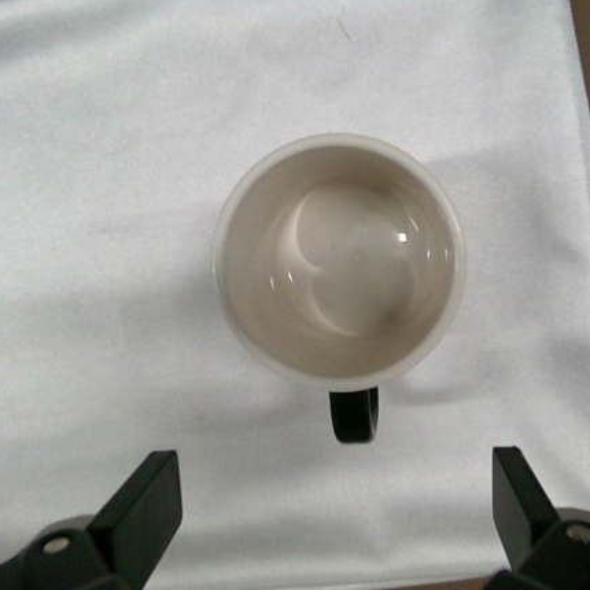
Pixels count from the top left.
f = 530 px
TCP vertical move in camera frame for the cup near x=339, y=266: up
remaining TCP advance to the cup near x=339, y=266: 12.4 cm
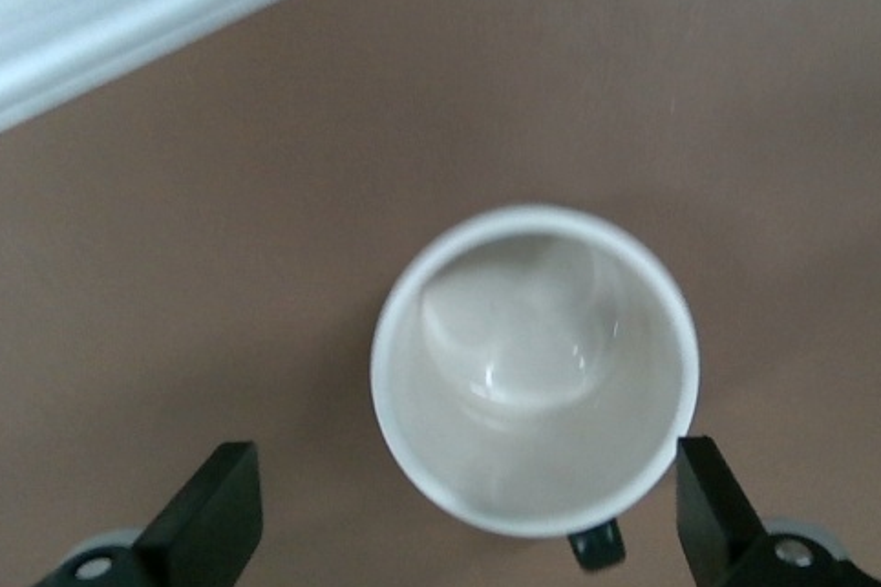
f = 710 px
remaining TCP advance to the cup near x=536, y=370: 11.6 cm
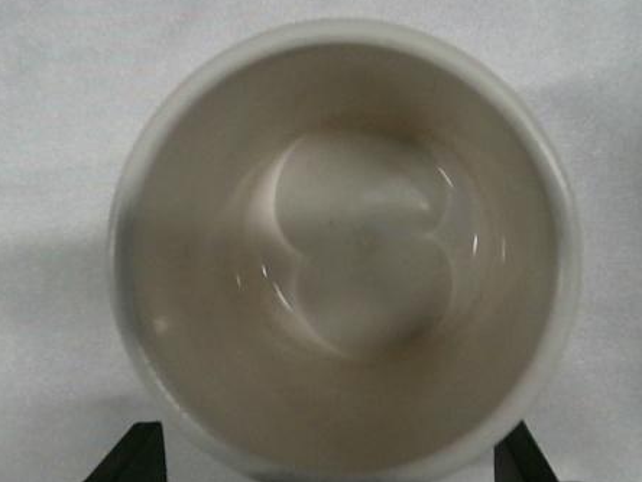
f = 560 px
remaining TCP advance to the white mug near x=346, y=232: 3.9 cm
